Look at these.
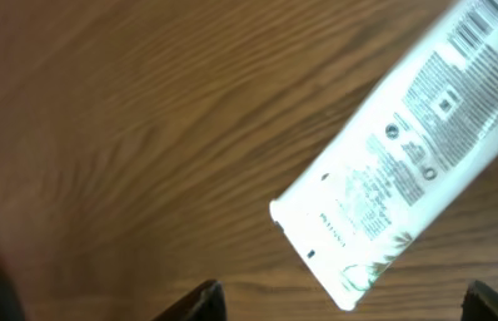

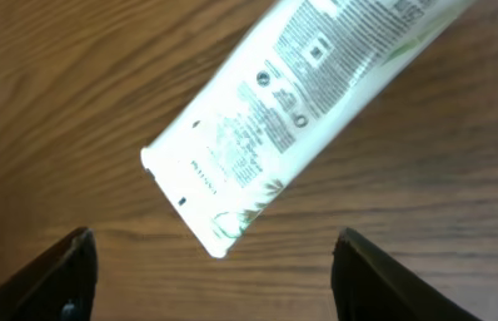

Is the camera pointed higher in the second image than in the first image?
no

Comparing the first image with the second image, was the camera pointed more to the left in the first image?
yes

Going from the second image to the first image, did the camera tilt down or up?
up

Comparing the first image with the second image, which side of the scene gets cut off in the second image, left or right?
left

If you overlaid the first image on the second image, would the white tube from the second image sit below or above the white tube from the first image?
above

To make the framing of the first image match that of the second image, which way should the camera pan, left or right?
right

